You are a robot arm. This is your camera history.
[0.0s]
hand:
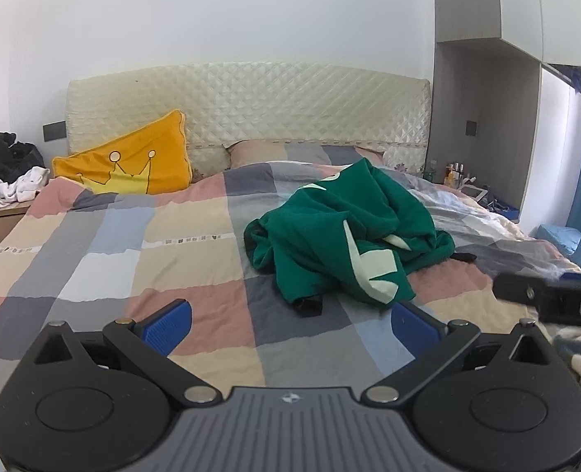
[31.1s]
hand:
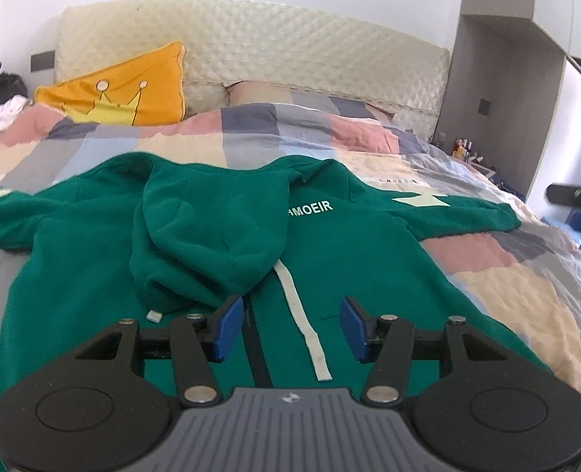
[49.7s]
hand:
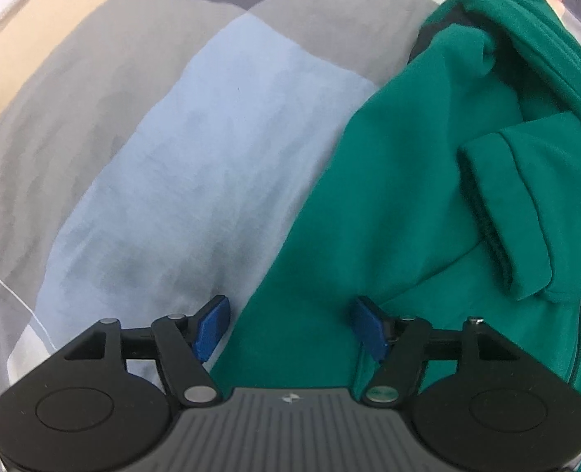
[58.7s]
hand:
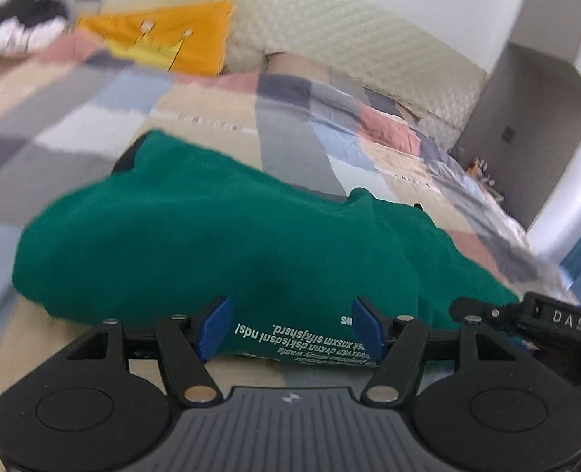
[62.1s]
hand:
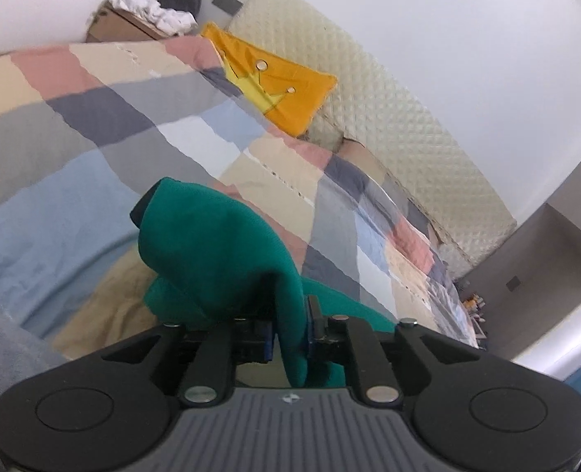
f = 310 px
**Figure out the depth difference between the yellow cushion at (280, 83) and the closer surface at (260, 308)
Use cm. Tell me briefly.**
The gap is 104.9 centimeters.

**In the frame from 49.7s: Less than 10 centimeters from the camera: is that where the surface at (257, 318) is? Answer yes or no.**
No

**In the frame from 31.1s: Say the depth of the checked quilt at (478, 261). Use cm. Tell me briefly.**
The camera is 48.6 centimeters from the checked quilt at (478, 261).

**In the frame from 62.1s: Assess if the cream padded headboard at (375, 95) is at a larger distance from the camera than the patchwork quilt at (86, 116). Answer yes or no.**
Yes

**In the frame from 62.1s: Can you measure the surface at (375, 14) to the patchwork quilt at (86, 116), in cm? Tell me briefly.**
135.2 centimeters

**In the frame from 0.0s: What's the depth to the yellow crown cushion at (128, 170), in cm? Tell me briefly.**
Close to 104.0 centimeters.

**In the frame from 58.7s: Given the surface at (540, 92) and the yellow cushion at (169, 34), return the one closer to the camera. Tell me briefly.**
The yellow cushion at (169, 34) is nearer.

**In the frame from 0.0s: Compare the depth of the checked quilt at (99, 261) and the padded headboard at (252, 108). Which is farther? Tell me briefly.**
That's the padded headboard.

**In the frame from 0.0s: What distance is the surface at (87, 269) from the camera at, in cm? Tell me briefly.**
57.2 centimeters from the camera.

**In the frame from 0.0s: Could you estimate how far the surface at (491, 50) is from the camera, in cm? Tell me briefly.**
The camera is 103.5 centimeters from the surface at (491, 50).

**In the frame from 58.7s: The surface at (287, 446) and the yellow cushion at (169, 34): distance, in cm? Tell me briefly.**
About 117.2 centimeters.

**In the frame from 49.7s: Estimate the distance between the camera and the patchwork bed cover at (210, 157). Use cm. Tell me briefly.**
Looks like 17.3 centimeters.

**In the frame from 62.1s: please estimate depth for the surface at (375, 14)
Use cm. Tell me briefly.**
Close to 115.3 centimeters.

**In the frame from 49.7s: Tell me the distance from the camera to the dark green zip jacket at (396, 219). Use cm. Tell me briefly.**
It's 16.1 centimeters away.

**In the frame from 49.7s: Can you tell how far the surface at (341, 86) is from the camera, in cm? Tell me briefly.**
About 20.0 centimeters.

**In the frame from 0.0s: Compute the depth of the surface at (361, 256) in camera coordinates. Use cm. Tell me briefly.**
Roughly 51.6 centimeters.

